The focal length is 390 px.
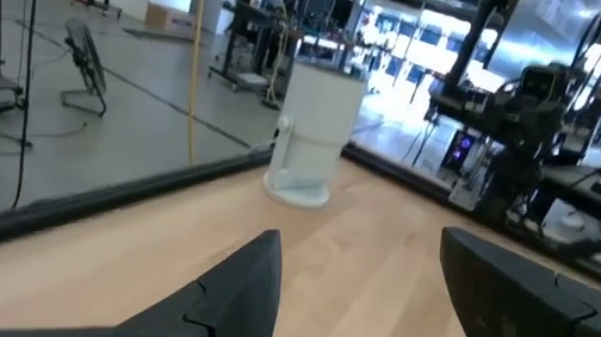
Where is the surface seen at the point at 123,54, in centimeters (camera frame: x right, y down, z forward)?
(-198.5, -128.7, 446.4)

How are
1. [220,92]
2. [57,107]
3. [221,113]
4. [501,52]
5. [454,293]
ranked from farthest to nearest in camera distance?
[220,92]
[221,113]
[57,107]
[501,52]
[454,293]

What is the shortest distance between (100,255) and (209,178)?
0.205m

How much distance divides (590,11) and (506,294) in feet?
5.997

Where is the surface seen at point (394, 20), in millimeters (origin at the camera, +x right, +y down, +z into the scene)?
(1085, -1707, 4411)

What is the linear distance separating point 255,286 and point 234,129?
3.361 meters

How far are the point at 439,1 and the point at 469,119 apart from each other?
14.063 ft

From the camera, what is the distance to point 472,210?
28.39 inches

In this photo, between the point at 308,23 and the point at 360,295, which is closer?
the point at 360,295

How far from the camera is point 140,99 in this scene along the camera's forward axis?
340.4 centimetres

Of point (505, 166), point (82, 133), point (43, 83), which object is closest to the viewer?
point (505, 166)

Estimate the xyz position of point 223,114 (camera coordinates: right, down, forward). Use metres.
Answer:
(-0.711, -0.499, 3.657)

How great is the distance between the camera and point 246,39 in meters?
4.857

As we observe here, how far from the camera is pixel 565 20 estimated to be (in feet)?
4.328

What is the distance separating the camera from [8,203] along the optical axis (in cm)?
171.6

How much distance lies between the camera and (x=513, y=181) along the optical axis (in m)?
0.674

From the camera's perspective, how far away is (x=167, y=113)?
3304mm

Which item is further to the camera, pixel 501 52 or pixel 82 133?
pixel 82 133

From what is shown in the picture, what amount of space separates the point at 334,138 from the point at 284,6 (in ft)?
14.038

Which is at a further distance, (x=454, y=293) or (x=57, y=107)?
(x=57, y=107)

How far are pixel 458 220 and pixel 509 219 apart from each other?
0.355 feet

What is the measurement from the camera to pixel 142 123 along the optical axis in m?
2.942

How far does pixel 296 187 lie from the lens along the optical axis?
0.571 m
